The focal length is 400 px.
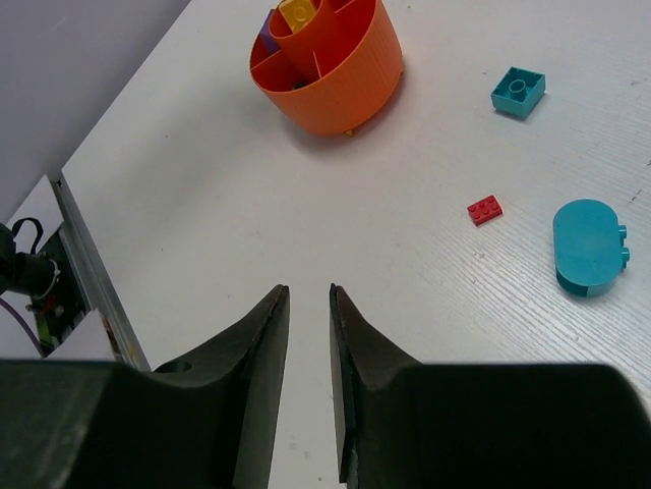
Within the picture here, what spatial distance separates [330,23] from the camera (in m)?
0.38

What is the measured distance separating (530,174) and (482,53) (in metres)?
0.15

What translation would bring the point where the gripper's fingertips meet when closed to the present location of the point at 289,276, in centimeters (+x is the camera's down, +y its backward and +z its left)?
(1.1, -27.3, 3.2)

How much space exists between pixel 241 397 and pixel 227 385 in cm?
1.4

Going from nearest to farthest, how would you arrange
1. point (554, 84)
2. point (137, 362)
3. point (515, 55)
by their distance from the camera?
1. point (554, 84)
2. point (515, 55)
3. point (137, 362)

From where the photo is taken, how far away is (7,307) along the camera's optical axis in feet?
2.29

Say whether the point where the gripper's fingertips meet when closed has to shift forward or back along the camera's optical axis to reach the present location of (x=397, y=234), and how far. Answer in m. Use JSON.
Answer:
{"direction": "forward", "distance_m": 0.227}

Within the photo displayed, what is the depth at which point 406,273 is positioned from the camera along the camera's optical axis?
1.177 feet

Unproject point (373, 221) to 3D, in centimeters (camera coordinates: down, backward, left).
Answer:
(-2.9, -39.5, -4.7)

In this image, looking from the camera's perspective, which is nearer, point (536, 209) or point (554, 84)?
point (536, 209)

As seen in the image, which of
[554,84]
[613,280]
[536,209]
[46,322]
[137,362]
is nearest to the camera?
[613,280]

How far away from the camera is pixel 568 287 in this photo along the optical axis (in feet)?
0.94

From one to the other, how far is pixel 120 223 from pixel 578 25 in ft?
2.09

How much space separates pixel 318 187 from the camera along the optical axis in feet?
1.46

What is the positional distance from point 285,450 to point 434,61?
41.8 cm

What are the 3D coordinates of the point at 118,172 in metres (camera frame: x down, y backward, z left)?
(-0.135, -0.685, 0.359)

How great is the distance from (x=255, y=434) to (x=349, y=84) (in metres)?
0.35

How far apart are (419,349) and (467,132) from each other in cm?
20.8

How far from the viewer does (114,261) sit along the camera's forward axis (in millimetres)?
598

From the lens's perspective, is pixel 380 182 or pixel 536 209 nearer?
pixel 536 209

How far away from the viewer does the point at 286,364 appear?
38.8cm

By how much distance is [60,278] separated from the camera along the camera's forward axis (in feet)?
2.08

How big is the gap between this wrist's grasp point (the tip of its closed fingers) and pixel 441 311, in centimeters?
21.2

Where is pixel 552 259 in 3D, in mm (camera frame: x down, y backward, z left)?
(7, -303, -174)

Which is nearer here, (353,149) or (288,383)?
(288,383)

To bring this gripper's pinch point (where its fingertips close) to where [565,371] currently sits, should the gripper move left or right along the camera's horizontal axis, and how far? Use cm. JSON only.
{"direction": "right", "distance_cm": 2.7}

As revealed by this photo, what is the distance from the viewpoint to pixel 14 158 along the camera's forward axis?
0.79 m
